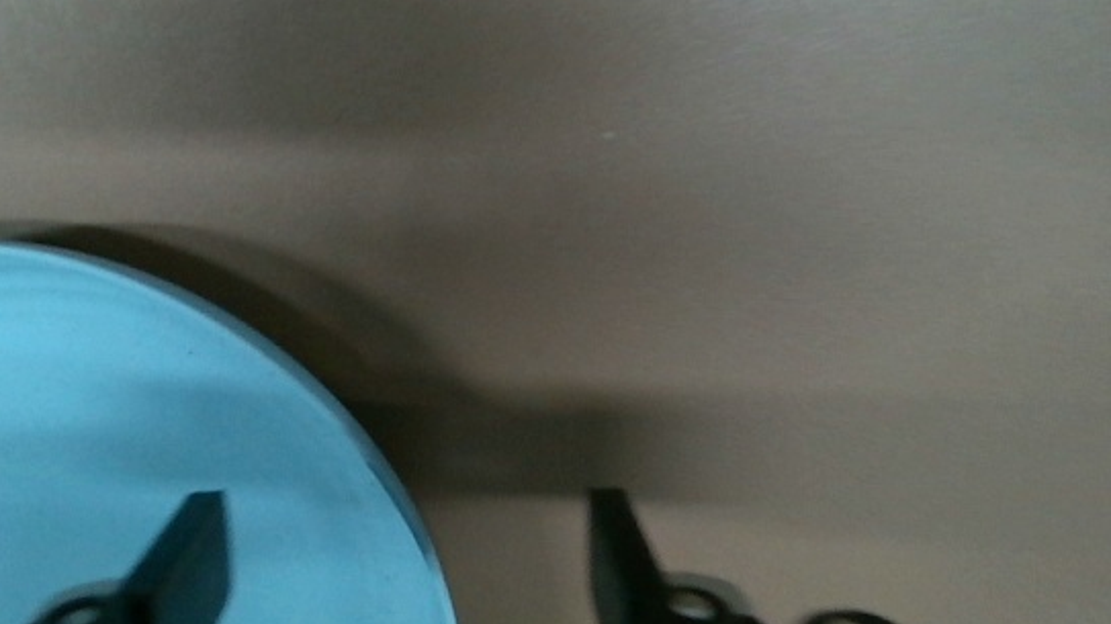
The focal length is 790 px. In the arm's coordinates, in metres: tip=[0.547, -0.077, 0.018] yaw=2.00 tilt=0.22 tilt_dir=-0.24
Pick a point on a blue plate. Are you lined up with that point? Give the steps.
Blue plate: at (17, 406)
Where the gripper would land: (412, 502)
Error right in the picture ≈ -0.101 m
Error up in the picture ≈ 0.009 m
Picture right, in the arm's axes = (cos(yaw), sin(yaw)) = (cos(2.00), sin(2.00)) = (-0.416, 0.909)
Picture up, in the arm's axes = (-sin(yaw), cos(yaw)) = (-0.909, -0.416)
Move = error right × picture right + error up × picture up = -0.101 × (-0.416, 0.909) + 0.009 × (-0.909, -0.416) = (0.034, -0.096) m
Target = tip + move = (0.547, -0.077) + (0.034, -0.096) = (0.581, -0.173) m
Distance to move = √(0.034² + (-0.096)²) = 0.102 m
Lined up (within 0.02 m)? 0.102 ≥ 0.02, so no
